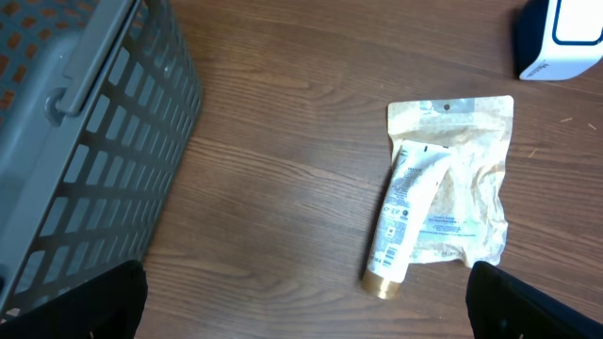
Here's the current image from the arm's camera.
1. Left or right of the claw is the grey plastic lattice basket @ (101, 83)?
Left.
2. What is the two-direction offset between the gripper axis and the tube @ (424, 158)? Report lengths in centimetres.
16.6 cm to the right, 9.7 cm down.
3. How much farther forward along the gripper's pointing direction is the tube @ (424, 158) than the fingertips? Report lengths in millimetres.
Approximately 311 mm.
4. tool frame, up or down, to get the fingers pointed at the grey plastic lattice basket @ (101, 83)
Up.
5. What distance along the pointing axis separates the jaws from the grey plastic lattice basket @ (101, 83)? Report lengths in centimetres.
Approximately 12.3 cm.
